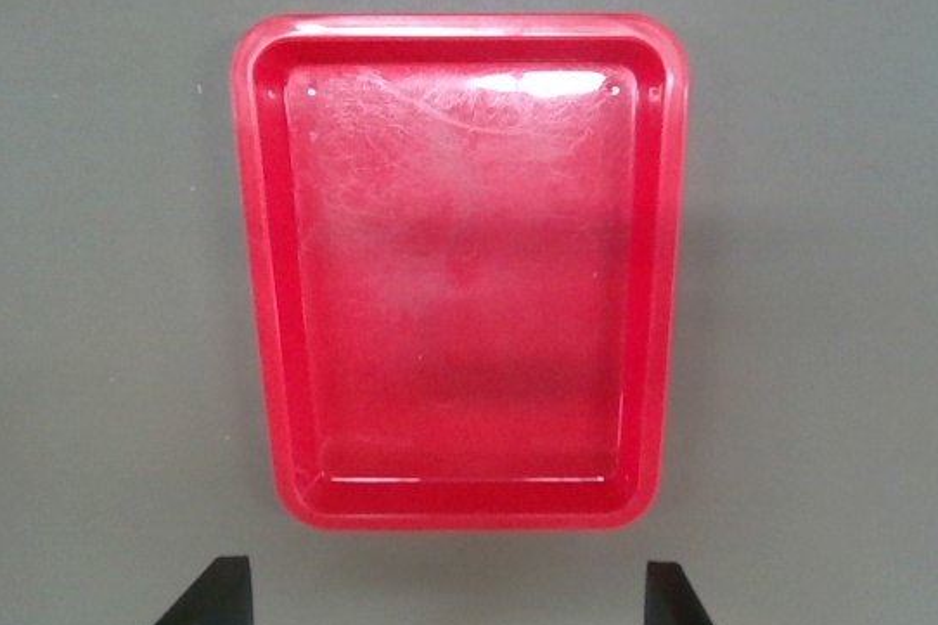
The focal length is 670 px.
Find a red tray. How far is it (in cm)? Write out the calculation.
Location: (269, 258)
Opposite edges: (459, 16), (459, 530)
Span in the image = 530 - 16 = 514 px
Actual span: about 33.0 cm
Distance = focal length * actual span / span in the image = 670 * 33.0 / 514 = 43.0 cm
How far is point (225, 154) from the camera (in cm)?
42.5
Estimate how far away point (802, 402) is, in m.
0.474
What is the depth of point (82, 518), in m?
0.501
